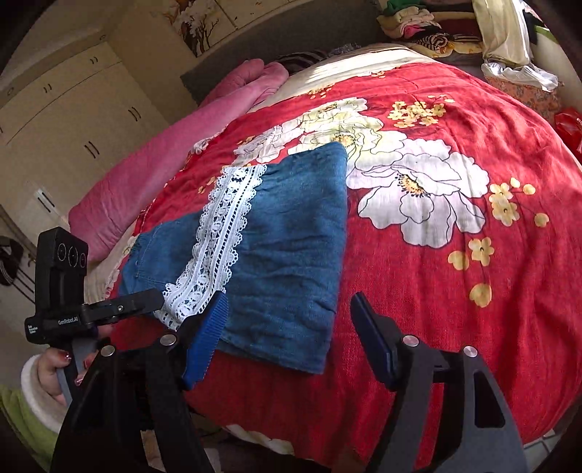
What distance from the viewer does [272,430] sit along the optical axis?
12.9cm

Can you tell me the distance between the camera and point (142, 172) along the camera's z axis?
2.171ft

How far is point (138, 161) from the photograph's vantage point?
25.98 inches

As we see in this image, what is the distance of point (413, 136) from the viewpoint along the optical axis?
0.222 metres

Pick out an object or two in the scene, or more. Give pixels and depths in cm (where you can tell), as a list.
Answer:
- pink quilt [174, 145]: 70.8 cm
- pants [291, 254]: 17.5 cm
- lace [222, 233]

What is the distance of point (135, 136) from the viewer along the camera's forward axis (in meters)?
2.076

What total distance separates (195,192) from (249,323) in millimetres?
370

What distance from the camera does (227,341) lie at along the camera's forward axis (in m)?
0.163

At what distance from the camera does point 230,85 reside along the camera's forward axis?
3.820ft

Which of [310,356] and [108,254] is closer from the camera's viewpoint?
[310,356]

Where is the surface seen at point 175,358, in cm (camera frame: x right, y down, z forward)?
(-4.3, 4.5, 6.8)

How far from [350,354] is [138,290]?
263 mm

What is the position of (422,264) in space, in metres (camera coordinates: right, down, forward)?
(0.094, 0.018, 0.136)

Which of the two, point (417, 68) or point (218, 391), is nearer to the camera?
point (218, 391)

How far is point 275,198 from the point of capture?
0.228 m

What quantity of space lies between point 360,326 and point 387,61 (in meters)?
0.941

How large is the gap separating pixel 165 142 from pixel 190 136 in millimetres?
101

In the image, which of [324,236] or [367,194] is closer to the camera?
[324,236]
